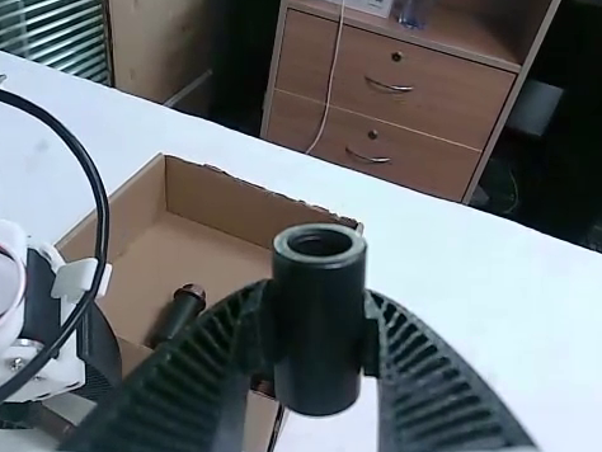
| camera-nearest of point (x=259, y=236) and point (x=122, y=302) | point (x=122, y=302) |
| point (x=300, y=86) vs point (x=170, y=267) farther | point (x=300, y=86) |
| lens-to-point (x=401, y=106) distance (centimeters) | 160 |
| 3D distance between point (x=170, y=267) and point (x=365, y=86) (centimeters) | 128 |
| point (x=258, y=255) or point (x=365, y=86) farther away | point (x=365, y=86) |
